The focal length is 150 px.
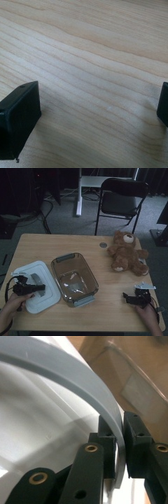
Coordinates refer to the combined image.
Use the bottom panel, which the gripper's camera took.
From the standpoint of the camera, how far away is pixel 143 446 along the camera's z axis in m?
0.072

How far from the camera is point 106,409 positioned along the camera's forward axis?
73 millimetres

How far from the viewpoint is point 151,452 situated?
6.5 centimetres

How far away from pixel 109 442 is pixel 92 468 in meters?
0.023

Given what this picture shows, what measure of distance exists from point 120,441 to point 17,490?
2.02 inches

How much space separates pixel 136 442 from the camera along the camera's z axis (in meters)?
0.071

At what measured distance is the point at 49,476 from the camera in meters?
0.059

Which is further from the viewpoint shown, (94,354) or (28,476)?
(94,354)

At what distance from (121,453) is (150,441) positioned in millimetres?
20

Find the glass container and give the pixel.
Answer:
(150,388)

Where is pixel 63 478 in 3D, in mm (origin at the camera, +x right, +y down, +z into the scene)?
(-8, 25, 65)

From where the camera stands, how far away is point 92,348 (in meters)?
0.230

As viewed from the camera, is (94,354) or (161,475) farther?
(94,354)

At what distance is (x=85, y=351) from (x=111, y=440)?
0.599 ft

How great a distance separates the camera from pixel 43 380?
12.9 centimetres

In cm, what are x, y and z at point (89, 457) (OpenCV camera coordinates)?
(0.3, 1.6, 6.5)

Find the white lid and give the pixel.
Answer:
(7,423)

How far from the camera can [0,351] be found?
0.189 ft
